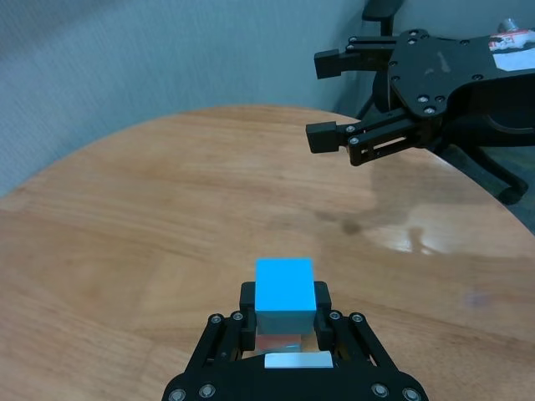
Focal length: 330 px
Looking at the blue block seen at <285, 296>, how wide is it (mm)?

Around 29mm across.

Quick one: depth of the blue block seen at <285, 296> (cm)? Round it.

Around 16cm.

